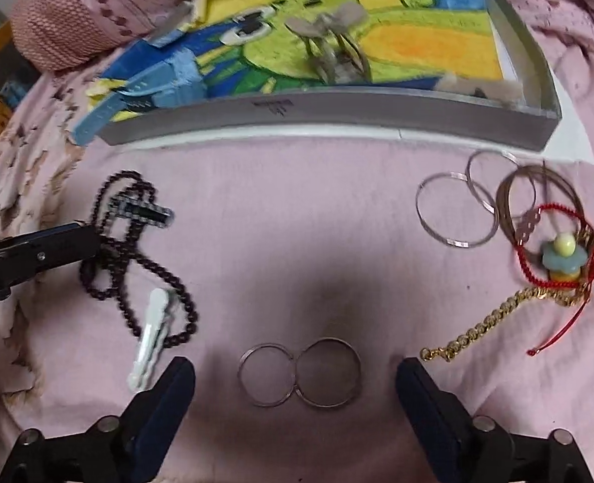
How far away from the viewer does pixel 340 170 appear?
159 millimetres

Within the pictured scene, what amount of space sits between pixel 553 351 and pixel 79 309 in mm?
266

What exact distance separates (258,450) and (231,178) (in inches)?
5.64

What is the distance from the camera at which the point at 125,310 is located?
15.2 centimetres

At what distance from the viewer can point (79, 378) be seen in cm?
13.9

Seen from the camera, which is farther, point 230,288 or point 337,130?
point 337,130

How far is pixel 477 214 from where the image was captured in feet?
0.431

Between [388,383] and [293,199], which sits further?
[293,199]

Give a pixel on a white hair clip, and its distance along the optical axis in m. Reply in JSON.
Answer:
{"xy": [150, 337], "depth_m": 0.142}

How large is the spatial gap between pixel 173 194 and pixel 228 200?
0.138 ft

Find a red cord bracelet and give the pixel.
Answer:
(522, 261)

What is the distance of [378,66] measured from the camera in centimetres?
18.6

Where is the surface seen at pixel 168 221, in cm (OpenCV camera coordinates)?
(-7.6, -1.4, 17.3)

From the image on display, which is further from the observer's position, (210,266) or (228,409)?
(210,266)

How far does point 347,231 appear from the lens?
143mm

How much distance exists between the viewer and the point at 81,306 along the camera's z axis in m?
0.162

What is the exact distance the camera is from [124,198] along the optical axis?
193 millimetres

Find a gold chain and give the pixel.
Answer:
(491,326)

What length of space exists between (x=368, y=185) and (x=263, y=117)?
0.079m

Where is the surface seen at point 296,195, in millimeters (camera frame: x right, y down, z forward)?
(-1, -24, 158)
